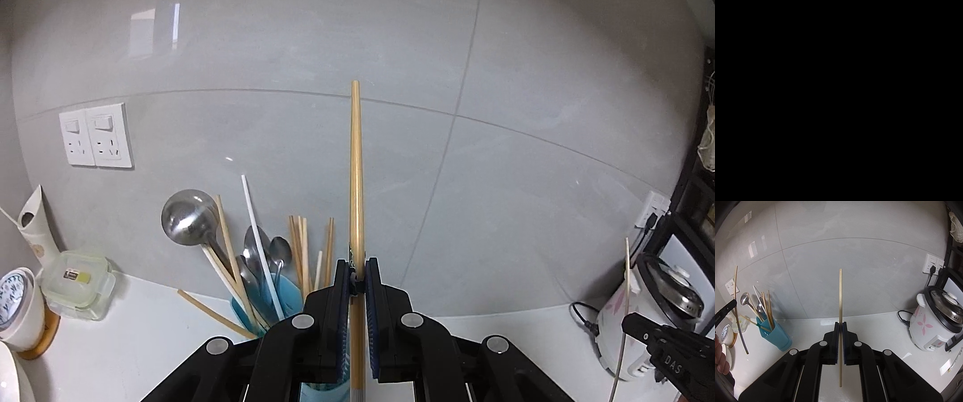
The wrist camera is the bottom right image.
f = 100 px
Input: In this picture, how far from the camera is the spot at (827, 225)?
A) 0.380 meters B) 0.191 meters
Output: B
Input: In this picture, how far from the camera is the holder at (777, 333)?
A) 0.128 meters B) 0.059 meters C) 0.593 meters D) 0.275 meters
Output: D
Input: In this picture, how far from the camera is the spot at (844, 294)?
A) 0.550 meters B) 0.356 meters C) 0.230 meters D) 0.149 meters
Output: B
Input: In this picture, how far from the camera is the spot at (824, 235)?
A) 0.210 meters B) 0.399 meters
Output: A
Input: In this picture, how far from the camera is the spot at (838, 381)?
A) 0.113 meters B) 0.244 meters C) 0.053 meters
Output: B
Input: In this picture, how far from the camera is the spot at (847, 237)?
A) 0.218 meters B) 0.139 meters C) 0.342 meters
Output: A
